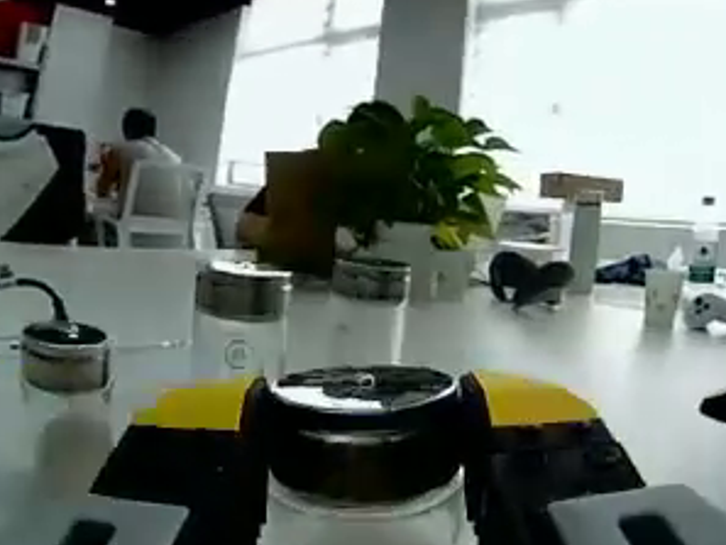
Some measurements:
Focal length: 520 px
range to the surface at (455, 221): 37.6in
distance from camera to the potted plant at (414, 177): 35.9in
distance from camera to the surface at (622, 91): 81.7in
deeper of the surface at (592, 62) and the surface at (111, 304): The surface at (592, 62)
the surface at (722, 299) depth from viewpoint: 25.8in
